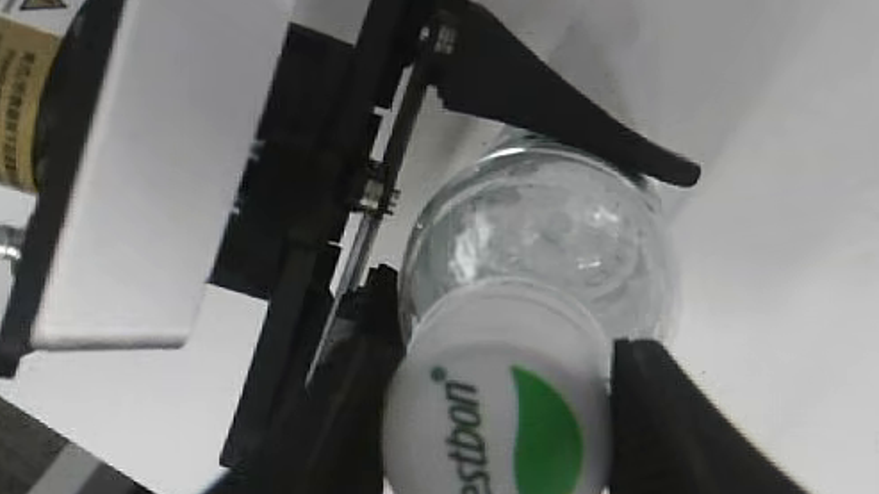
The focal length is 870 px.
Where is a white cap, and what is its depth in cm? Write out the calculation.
Position in the image: (498, 416)
Edges: (386, 416), (608, 416)
Apparent size = 608 - 386 = 222 px
Actual size: about 2.9 cm
Distance from the camera = focal length * actual size / apparent size = 870 * 2.9 / 222 = 11.4 cm
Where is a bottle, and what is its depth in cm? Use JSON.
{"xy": [537, 264], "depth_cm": 16.9}
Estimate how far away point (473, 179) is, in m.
0.17
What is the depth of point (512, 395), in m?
0.11
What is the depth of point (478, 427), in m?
0.11
